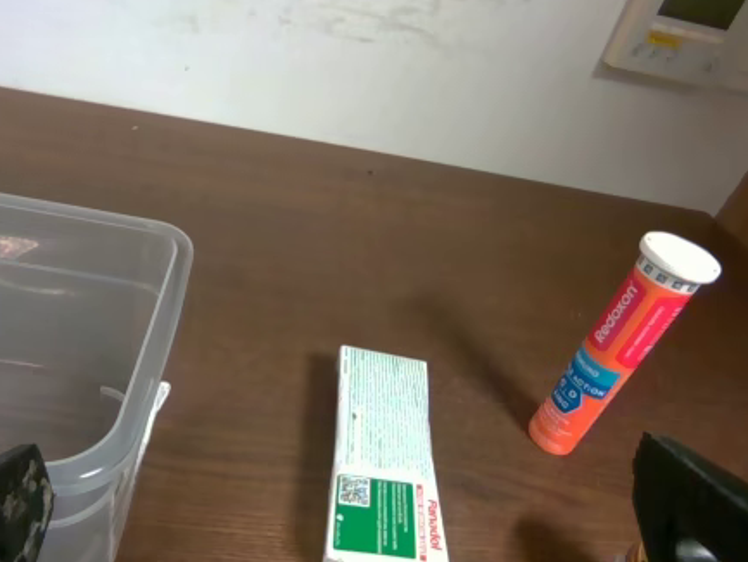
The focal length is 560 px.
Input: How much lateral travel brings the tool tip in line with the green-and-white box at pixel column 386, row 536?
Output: Right by 2.7 centimeters
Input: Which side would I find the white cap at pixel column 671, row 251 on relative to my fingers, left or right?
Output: Right
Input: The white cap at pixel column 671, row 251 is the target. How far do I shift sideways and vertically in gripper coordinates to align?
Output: Right by 15.9 centimeters; down by 2.6 centimeters
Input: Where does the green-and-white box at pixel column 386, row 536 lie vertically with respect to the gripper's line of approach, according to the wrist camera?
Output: Down by 12.3 centimeters
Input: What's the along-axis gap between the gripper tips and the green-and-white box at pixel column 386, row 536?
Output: 9.1 centimeters
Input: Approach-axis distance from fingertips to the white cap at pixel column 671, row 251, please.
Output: 16.2 centimeters
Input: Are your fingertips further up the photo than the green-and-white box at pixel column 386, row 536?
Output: Yes
